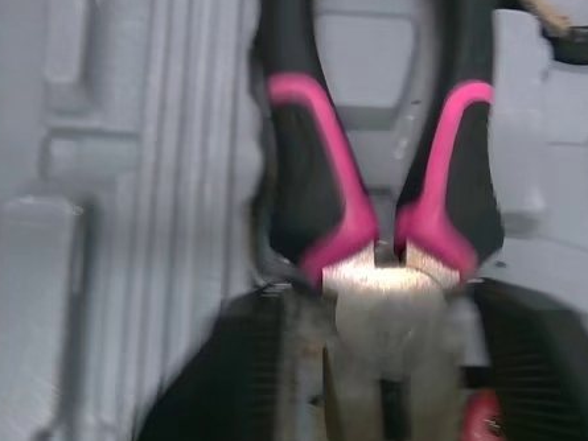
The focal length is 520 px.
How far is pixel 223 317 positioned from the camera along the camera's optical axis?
8.4cm

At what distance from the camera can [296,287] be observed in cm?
10.6

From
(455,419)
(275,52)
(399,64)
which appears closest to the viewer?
(455,419)

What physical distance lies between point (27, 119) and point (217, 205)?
51mm

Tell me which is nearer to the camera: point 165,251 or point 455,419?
point 455,419

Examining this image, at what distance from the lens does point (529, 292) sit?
0.09 m

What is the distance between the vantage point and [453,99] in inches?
3.89

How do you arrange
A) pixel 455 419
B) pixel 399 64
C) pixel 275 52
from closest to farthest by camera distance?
pixel 455 419
pixel 275 52
pixel 399 64

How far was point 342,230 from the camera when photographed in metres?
0.09

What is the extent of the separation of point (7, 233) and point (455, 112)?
9.9 centimetres

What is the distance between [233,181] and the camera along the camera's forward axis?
0.12 metres

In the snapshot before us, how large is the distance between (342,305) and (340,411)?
0.061 ft

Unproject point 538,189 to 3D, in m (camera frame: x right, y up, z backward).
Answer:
(0.060, 0.008, -0.123)

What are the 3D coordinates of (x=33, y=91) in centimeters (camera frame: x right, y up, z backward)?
(-6.2, 3.1, -13.1)

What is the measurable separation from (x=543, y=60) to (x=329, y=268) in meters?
0.09

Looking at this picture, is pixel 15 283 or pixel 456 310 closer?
pixel 456 310

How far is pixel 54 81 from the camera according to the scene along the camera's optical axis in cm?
13.1

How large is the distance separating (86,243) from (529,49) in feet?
0.39

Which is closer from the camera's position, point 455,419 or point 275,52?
point 455,419

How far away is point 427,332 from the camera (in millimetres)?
89

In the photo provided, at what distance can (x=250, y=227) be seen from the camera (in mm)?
119

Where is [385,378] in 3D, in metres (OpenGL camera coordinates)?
(0.016, -0.028, -0.089)
